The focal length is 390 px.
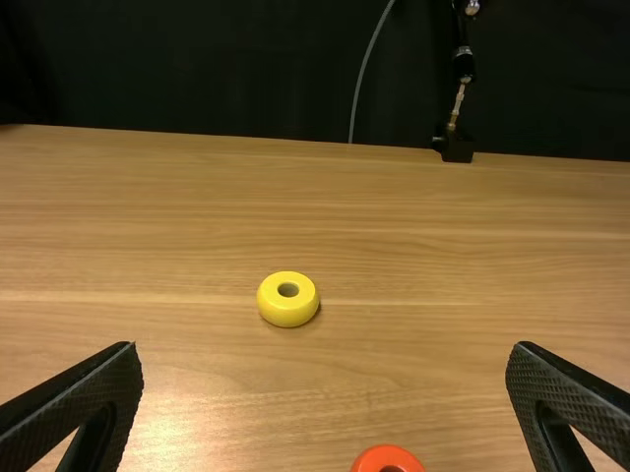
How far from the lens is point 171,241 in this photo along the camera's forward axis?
1.195ft

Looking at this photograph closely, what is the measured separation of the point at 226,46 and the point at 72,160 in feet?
0.927

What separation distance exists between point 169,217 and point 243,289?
0.443 ft

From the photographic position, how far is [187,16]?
0.567 metres

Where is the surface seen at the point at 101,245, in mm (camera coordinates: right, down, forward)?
(-198, 10, 351)

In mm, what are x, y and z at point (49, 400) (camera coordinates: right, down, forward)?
(-44, 27, 62)

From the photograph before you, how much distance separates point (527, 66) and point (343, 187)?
1.438 feet

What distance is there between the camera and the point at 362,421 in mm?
234

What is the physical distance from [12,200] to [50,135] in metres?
0.187

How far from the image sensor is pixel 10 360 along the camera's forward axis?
0.246 meters

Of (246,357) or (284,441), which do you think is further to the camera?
(246,357)

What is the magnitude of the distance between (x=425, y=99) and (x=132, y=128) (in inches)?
19.70

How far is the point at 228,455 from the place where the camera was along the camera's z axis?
210 mm

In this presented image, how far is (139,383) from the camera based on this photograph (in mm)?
81

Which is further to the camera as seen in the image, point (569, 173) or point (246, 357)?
point (569, 173)

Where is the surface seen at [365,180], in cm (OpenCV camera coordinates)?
(6.2, -7.1, 50.9)

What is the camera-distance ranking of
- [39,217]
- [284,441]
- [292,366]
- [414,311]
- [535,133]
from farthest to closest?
1. [535,133]
2. [39,217]
3. [414,311]
4. [292,366]
5. [284,441]

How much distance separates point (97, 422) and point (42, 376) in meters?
0.226

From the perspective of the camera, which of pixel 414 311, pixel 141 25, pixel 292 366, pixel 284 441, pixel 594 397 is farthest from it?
pixel 141 25

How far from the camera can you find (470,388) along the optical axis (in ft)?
0.851

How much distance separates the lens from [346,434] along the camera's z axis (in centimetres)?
22.7

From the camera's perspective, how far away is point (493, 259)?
0.389 meters
